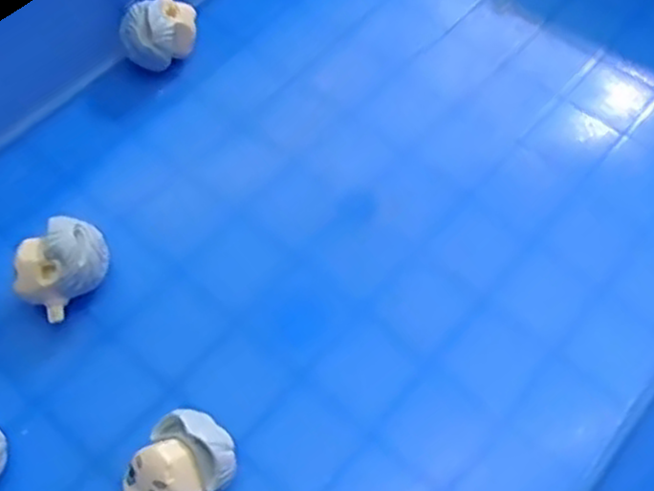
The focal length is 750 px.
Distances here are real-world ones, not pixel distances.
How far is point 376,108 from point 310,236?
59 millimetres

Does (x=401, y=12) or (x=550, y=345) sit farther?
(x=401, y=12)

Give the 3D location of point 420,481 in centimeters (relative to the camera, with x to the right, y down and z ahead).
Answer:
(2.6, 6.6, 20.7)

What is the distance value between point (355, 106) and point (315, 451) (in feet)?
0.407

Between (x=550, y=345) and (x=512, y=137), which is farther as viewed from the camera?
(x=512, y=137)

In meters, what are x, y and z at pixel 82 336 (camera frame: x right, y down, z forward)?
(-0.074, 0.027, 0.230)

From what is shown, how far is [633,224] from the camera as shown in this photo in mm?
249

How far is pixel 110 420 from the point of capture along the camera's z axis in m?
0.218

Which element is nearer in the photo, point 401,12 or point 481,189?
point 481,189

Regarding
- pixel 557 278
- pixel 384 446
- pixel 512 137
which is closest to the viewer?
pixel 384 446

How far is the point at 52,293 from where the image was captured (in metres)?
0.223

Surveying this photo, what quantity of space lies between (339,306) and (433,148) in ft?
0.227

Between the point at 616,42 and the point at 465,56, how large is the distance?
0.061 metres

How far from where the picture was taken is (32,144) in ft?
0.878

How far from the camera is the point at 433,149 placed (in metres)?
0.263

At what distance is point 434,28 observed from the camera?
0.289m

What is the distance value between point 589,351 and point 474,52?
122 millimetres

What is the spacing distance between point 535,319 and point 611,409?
3.5 centimetres

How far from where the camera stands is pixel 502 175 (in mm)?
257

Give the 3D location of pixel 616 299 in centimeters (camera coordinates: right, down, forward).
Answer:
(9.2, 1.7, 23.5)

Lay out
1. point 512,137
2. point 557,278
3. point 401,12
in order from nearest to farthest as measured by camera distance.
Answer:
point 557,278 → point 512,137 → point 401,12

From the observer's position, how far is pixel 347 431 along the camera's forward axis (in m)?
0.216

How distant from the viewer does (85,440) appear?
0.705 ft
